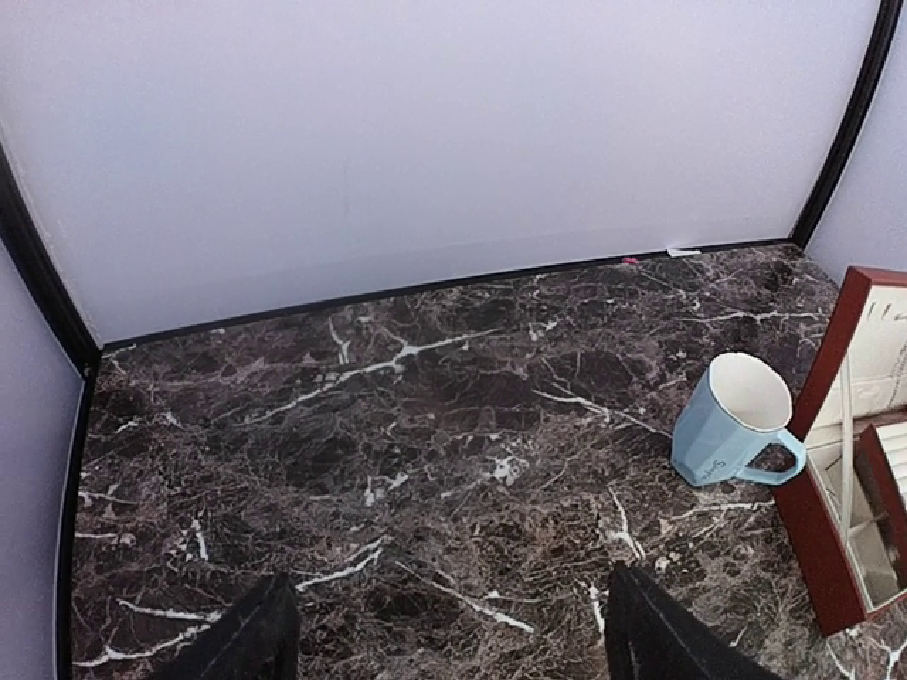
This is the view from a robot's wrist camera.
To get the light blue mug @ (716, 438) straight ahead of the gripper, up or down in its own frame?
Down.
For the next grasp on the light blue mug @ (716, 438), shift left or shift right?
Right.
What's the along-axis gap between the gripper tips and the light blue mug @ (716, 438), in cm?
About 21.5 cm.
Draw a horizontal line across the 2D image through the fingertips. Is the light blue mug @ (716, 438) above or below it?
Above.
